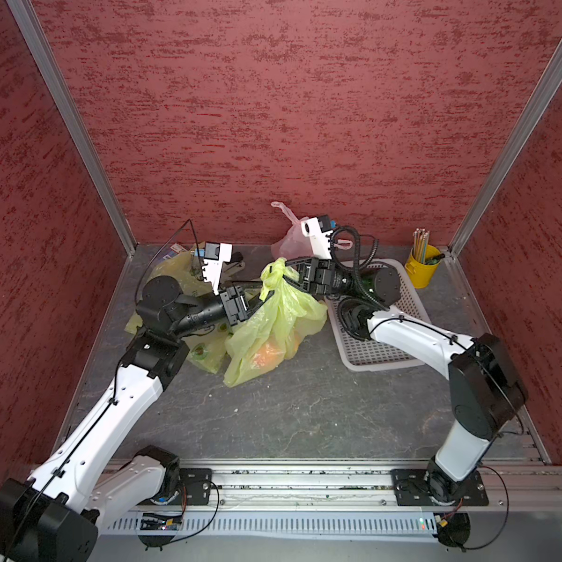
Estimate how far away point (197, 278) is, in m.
0.597
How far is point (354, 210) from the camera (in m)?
1.130
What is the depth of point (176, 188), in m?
1.080
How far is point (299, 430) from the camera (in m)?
0.838
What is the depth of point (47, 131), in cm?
82.1
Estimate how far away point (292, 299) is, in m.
0.599
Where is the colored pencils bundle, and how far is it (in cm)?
(421, 236), 102.4 cm
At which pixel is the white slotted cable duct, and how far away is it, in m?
(127, 523), 0.716 m
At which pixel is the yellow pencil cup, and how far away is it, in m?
(423, 275), 1.071 m
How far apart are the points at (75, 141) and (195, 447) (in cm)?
86.5
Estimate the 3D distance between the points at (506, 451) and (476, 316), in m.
0.422
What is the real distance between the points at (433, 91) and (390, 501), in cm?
97.7
